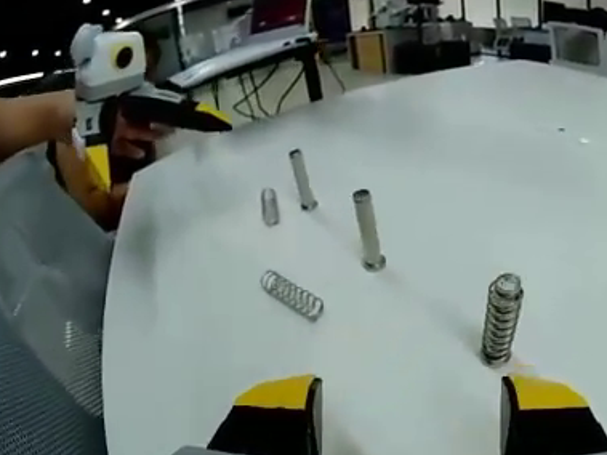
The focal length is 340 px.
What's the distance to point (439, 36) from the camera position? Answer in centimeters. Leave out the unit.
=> 442.7
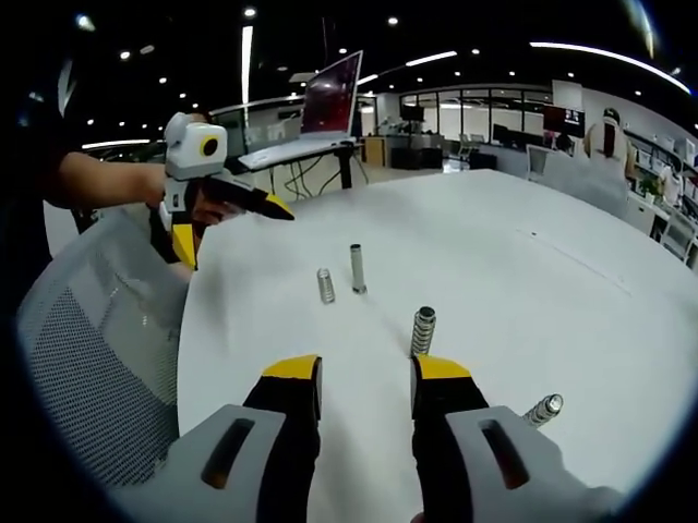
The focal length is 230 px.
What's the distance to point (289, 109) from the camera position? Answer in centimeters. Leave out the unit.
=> 477.3
